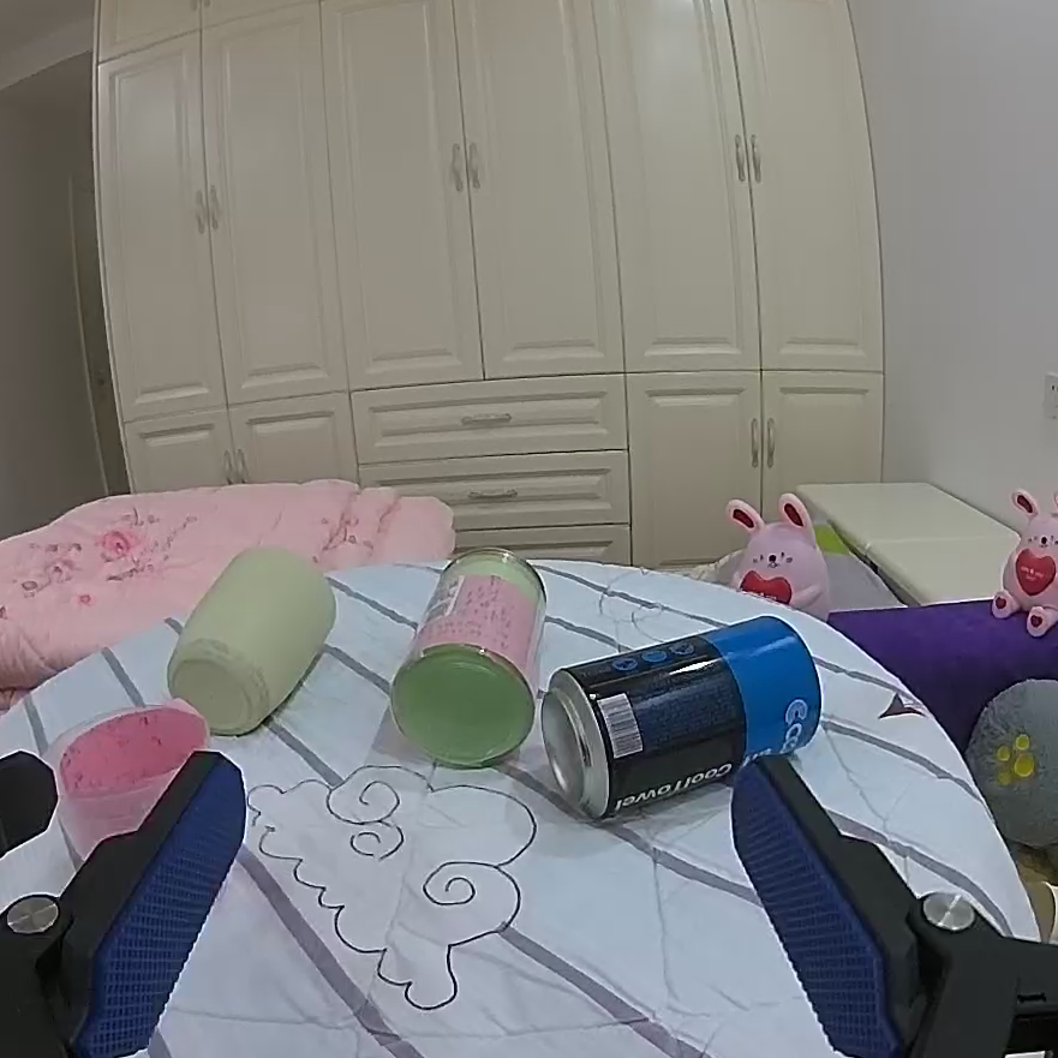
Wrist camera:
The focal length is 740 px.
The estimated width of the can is 6.3 cm.
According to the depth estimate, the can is 28.1 cm from the camera.
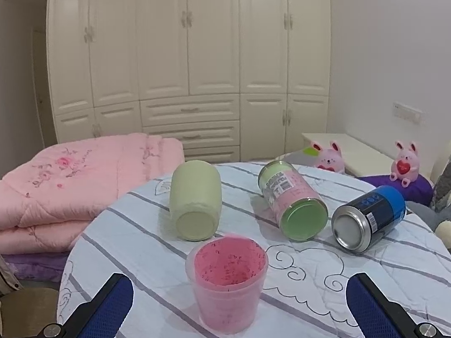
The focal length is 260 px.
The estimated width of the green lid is 6.1 cm.
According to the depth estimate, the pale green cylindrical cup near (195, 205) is 31.3 cm from the camera.
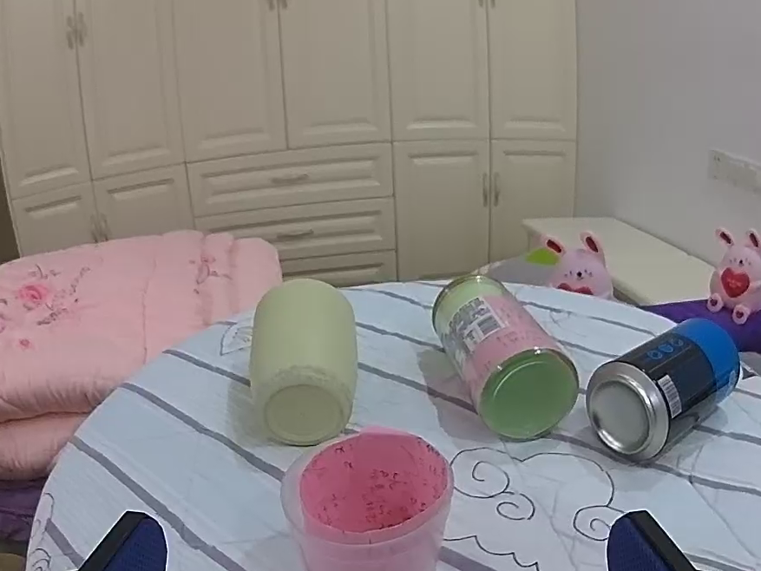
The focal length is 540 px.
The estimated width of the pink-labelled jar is 6.3 cm.
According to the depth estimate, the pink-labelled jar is 30.9 cm from the camera.
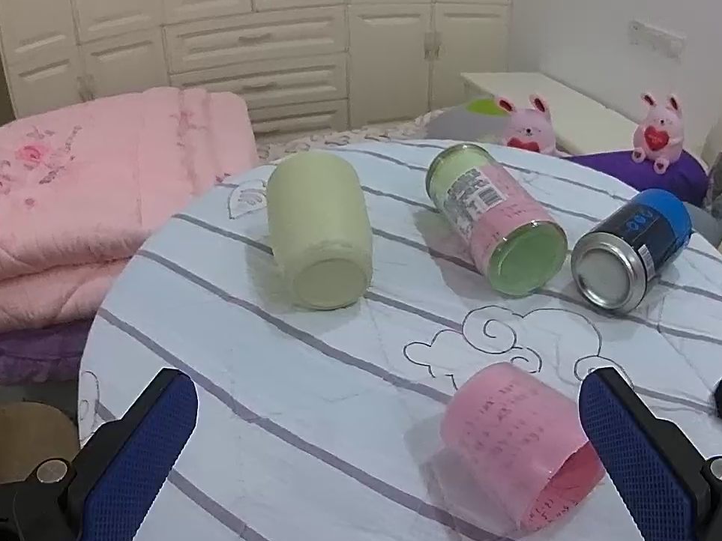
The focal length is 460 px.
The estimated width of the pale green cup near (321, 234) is 7.1 cm.
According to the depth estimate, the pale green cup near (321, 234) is 29.6 cm from the camera.
